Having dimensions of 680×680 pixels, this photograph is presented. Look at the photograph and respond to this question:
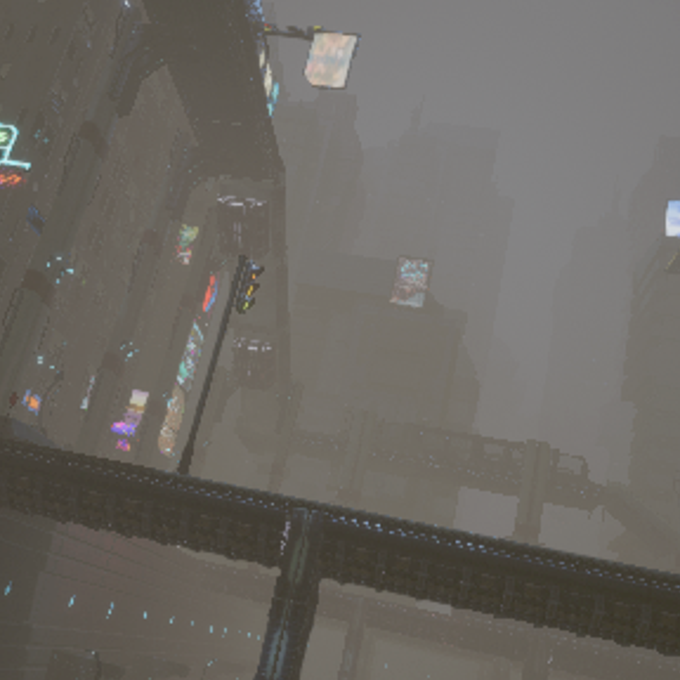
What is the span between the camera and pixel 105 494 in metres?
25.1

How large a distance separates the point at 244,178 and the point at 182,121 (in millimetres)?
16655

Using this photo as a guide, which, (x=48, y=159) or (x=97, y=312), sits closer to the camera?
(x=48, y=159)

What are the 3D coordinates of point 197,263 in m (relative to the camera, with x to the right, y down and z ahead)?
(-11.46, -5.81, 60.28)

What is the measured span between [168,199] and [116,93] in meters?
10.4

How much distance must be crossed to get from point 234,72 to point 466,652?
2241 inches

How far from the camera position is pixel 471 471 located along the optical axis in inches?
2853

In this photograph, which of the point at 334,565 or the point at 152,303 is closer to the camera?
the point at 334,565

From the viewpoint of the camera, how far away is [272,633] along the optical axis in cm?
2321

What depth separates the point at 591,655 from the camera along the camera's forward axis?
5331 centimetres

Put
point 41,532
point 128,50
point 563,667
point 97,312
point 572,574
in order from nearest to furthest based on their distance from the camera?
point 572,574
point 41,532
point 128,50
point 563,667
point 97,312

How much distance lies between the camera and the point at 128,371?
61.5 meters

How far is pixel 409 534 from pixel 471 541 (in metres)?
2.28

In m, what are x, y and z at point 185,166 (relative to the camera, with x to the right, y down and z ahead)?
(-10.74, -11.64, 52.69)

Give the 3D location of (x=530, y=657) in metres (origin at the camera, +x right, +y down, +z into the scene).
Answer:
(14.04, 23.82, 54.87)

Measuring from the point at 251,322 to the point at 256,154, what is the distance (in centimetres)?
1673

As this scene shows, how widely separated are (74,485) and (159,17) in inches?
1136

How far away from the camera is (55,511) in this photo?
2564cm

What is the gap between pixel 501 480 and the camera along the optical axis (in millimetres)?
72048

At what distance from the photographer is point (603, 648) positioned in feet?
174

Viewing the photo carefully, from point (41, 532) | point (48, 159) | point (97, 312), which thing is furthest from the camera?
point (97, 312)

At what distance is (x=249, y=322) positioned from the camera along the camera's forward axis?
65.2m

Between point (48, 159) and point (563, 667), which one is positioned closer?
point (48, 159)
